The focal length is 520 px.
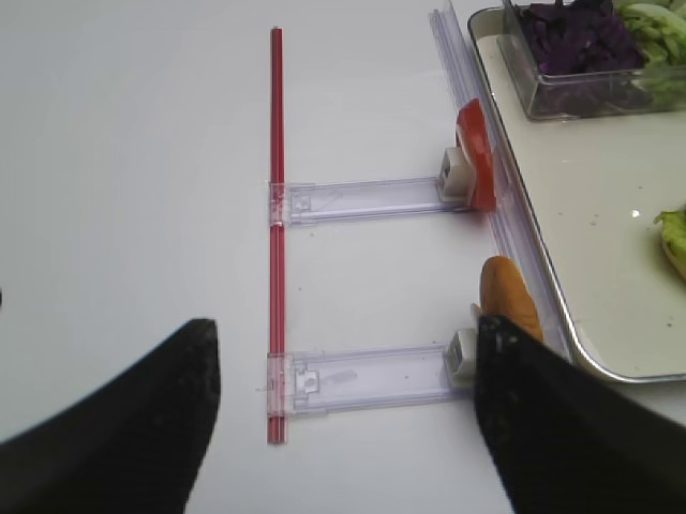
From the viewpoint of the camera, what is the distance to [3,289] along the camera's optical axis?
1.227ft

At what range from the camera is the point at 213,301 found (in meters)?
0.36

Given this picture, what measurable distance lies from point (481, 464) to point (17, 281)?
0.34 meters

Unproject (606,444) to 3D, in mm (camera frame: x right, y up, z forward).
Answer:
(33, -27, 67)

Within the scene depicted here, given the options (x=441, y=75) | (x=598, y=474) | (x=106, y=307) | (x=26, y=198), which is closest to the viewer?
(x=598, y=474)

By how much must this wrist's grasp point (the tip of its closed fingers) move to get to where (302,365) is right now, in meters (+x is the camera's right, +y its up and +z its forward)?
(-0.028, -0.058, 0.217)

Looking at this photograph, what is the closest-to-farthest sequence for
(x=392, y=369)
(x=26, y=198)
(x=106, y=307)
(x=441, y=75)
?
(x=392, y=369)
(x=106, y=307)
(x=26, y=198)
(x=441, y=75)

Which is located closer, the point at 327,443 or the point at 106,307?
the point at 327,443

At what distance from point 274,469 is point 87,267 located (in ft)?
0.65

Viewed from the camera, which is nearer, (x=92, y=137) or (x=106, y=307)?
(x=106, y=307)

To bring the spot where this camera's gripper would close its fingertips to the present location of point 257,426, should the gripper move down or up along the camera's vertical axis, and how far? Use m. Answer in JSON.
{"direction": "down", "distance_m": 0.089}

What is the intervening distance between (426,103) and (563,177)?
0.13 meters

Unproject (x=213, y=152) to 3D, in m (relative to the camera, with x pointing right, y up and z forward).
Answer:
(-0.110, 0.067, 0.441)

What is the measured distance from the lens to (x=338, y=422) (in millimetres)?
319

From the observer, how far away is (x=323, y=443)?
0.31 meters

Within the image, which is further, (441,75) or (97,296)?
(441,75)

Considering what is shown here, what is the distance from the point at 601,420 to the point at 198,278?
0.33 m

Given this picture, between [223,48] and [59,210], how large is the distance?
0.718 ft

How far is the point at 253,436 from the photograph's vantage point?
1.035ft

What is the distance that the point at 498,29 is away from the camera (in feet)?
1.67

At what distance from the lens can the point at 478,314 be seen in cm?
30.6

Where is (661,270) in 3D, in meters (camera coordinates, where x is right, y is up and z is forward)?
(0.221, -0.027, 0.369)

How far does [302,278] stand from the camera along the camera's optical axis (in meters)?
0.37

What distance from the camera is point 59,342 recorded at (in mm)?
352

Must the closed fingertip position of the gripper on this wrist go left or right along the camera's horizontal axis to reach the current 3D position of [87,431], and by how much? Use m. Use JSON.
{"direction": "left", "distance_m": 0.036}

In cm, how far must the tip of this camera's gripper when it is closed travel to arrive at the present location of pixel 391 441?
21.5

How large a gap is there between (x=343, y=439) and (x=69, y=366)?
18.3 centimetres
